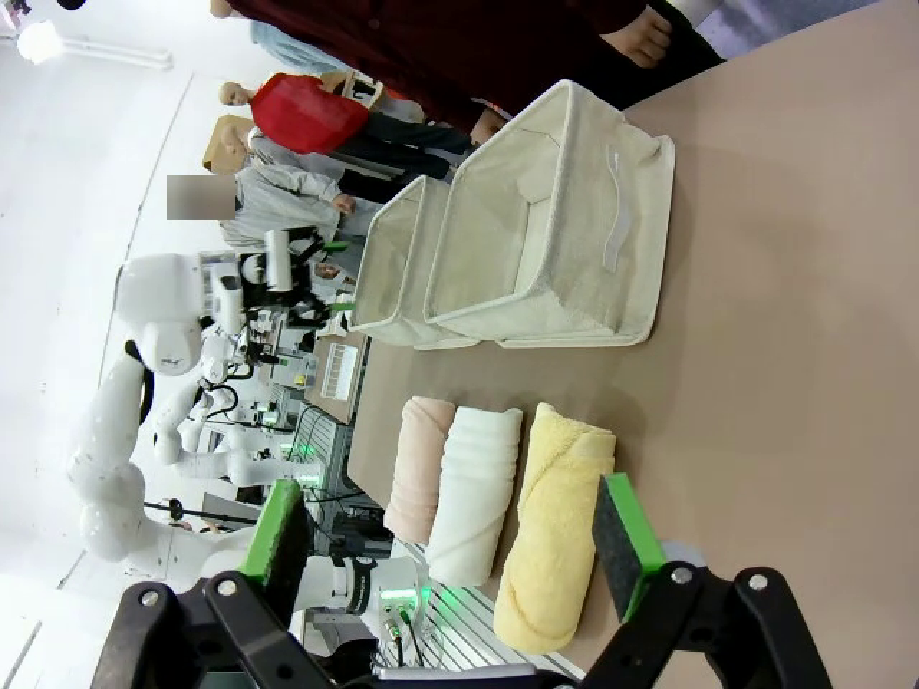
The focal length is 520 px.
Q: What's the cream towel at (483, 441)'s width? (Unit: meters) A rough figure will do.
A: I'd put it at 0.08 meters.
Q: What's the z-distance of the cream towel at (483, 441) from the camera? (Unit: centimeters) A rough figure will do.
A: About 57 centimeters from the camera.
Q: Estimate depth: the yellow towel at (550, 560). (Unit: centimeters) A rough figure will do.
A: Depth: 42 centimeters.
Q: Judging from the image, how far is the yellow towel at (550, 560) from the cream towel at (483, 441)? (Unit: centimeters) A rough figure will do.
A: My estimate is 18 centimeters.
